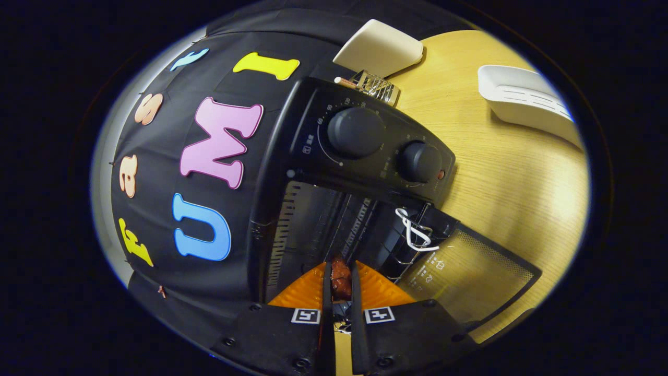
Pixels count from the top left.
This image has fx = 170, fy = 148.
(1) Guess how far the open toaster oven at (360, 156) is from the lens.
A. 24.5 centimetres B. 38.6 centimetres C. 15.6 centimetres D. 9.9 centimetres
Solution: D.
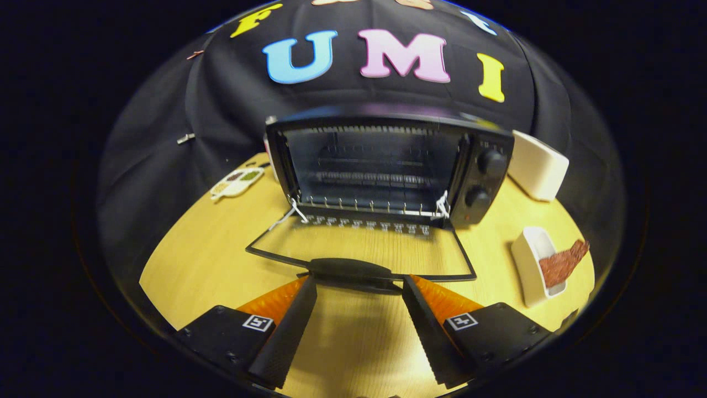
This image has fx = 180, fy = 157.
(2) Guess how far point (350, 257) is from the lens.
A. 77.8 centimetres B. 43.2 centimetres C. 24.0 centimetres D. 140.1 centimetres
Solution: C.
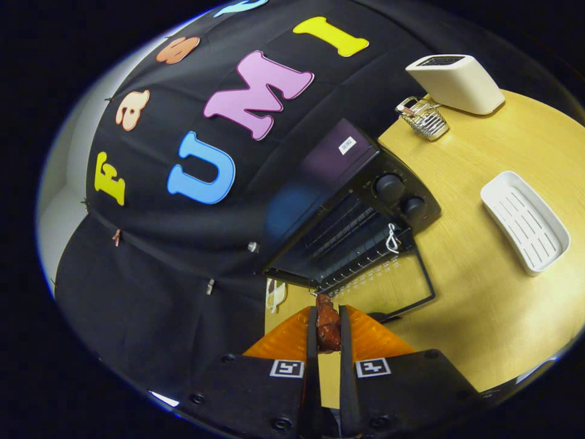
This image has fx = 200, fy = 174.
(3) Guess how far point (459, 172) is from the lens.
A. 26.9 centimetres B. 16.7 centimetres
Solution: A.
